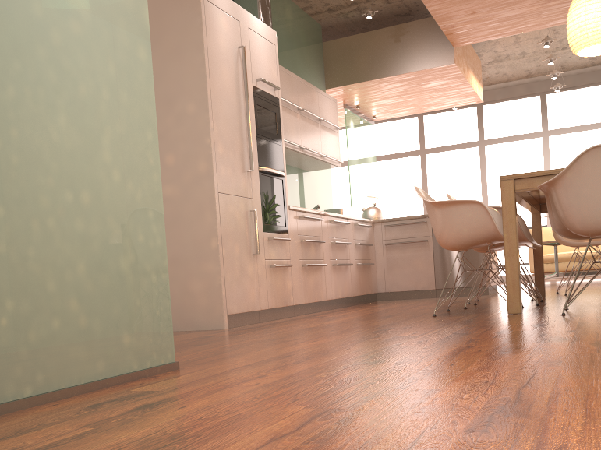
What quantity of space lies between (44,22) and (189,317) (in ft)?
9.30

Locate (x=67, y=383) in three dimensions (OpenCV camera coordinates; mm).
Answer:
(-656, 443, 1866)

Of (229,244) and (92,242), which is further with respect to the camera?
(229,244)

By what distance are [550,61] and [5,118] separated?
9.06 metres

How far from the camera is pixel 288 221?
558cm

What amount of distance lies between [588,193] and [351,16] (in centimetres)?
554

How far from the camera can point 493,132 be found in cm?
1232

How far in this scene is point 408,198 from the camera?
12834mm

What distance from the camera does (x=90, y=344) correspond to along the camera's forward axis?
1978 mm

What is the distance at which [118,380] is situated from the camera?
2.06 m

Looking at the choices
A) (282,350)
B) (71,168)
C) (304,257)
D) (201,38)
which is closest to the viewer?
(71,168)

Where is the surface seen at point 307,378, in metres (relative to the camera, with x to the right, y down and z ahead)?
(0.02, 0.44, 1.94)

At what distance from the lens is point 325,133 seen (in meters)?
7.52

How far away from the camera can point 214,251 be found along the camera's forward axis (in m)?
4.50

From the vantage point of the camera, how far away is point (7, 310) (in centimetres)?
170

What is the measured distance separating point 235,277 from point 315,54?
182 inches

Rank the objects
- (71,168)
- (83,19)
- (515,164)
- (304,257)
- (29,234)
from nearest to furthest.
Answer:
1. (29,234)
2. (71,168)
3. (83,19)
4. (304,257)
5. (515,164)

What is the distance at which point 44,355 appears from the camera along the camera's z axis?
1803 mm

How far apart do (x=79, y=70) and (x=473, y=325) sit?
2.24m

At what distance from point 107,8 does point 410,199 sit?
35.7ft

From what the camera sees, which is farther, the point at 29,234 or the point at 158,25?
the point at 158,25

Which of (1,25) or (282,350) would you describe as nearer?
(1,25)

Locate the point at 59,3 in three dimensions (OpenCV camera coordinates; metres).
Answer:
(-0.70, -0.64, 2.05)
